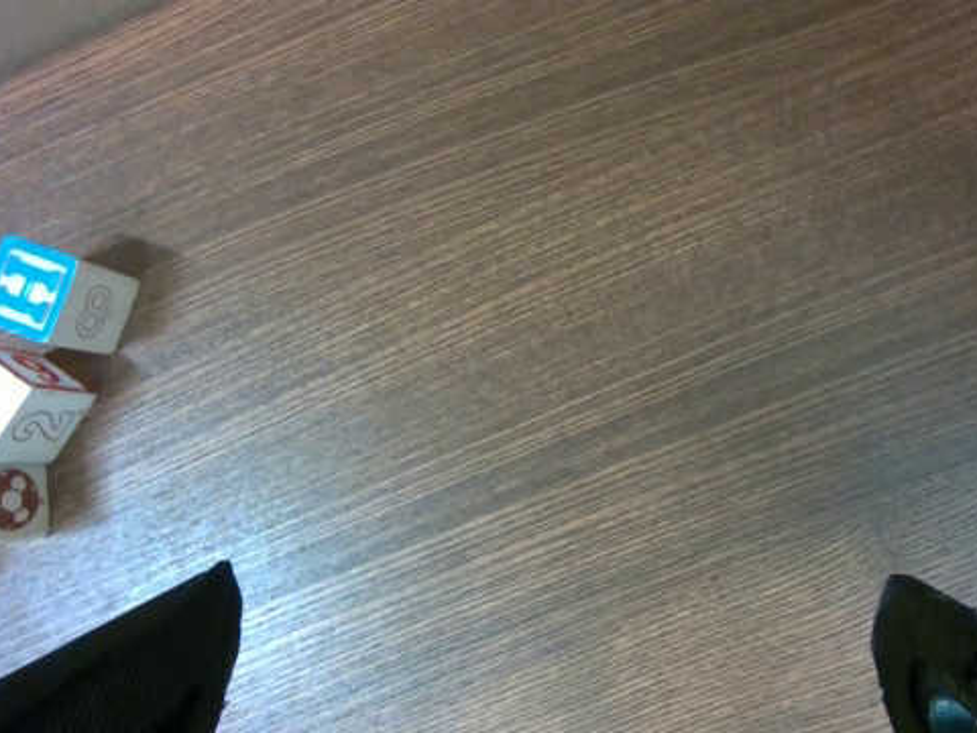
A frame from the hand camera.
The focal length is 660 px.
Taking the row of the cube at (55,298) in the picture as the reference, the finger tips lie below it.
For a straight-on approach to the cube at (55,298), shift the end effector 16.6 cm to the left and 0.2 cm up.
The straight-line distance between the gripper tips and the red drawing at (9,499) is 22.6 cm.
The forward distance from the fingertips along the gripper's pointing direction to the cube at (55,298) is 13.2 cm.
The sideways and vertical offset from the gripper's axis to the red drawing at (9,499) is 18.7 cm to the left and 6.3 cm down.
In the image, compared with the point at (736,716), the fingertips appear higher.
